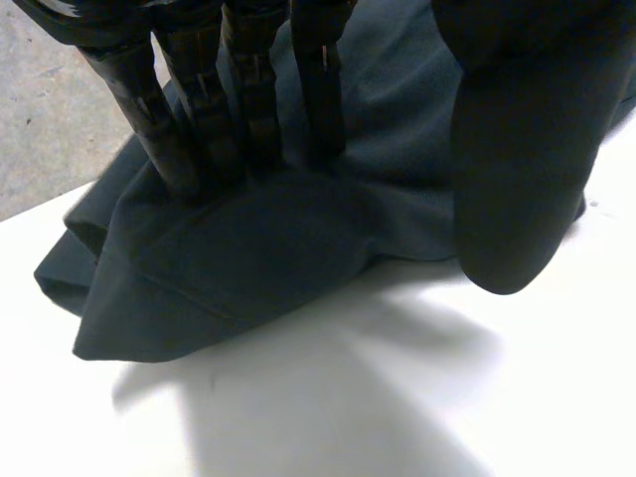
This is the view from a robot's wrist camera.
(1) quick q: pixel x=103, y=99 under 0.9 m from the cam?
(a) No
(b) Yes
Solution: b
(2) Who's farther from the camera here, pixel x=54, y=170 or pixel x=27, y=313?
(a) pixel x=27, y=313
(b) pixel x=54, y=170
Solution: b
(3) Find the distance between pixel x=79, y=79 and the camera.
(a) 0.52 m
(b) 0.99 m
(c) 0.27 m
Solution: a
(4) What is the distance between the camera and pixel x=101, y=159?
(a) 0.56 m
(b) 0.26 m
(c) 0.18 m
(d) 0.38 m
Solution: a
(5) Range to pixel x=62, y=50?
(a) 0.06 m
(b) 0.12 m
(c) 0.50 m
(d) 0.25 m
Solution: c
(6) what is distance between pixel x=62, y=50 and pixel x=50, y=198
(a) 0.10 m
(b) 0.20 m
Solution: b
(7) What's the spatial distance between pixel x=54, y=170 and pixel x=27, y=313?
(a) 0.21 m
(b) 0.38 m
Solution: b
